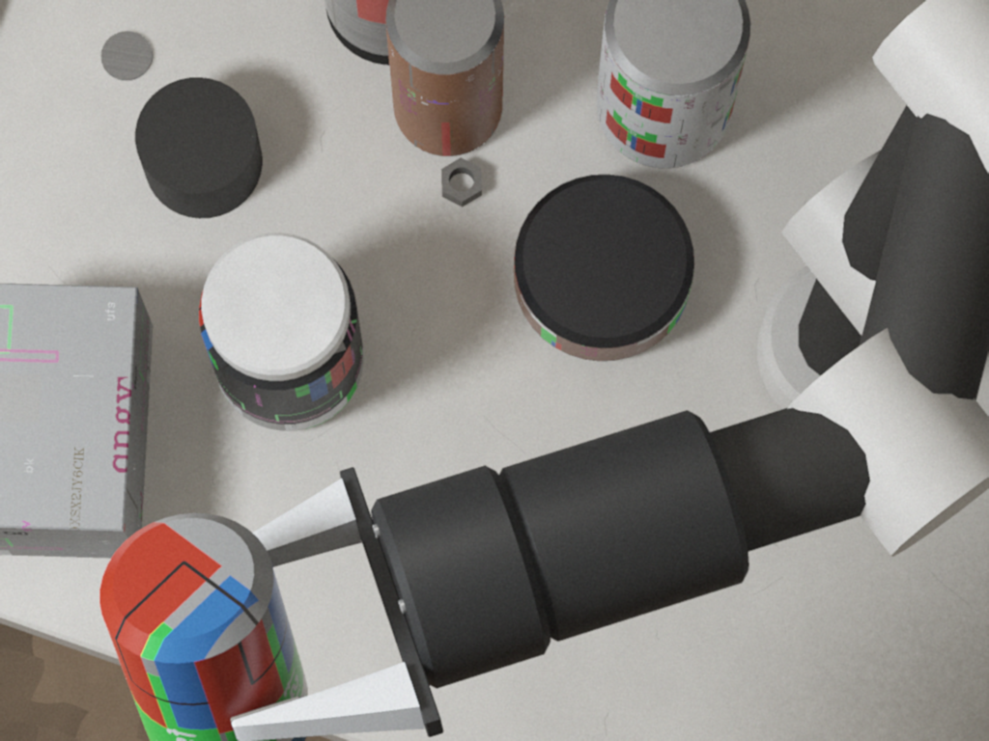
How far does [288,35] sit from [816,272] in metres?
0.346

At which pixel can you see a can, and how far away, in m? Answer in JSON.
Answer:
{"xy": [603, 267], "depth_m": 1.543}

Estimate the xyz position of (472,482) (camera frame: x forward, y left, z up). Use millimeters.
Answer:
(1176, 8, -40)

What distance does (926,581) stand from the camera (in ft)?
5.068

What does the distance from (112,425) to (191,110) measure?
0.165m

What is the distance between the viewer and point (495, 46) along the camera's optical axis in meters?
1.468

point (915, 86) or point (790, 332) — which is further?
point (790, 332)

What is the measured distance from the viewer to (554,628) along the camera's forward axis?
46.31 inches

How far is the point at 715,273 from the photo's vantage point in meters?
1.579

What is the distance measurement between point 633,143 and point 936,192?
15.36 inches

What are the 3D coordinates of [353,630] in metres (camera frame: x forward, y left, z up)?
(1.538, 0.066, -0.122)

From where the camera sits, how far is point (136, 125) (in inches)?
61.00

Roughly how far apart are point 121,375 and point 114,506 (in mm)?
60

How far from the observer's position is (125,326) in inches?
58.86

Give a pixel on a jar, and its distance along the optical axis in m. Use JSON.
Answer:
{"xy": [199, 627], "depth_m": 1.128}

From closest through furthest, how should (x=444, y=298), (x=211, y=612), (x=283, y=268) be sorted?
1. (x=211, y=612)
2. (x=283, y=268)
3. (x=444, y=298)

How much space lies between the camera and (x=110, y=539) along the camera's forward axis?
58.92 inches

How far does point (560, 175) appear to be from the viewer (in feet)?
5.216

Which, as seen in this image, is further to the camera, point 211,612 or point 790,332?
point 790,332
